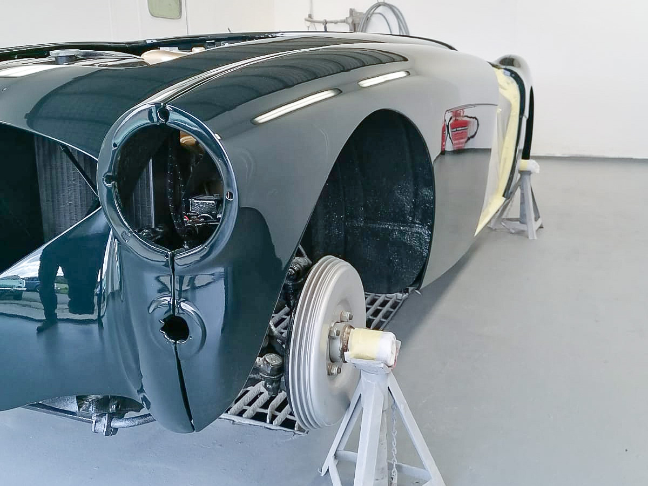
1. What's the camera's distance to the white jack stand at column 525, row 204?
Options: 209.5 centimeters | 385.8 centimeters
385.8 centimeters
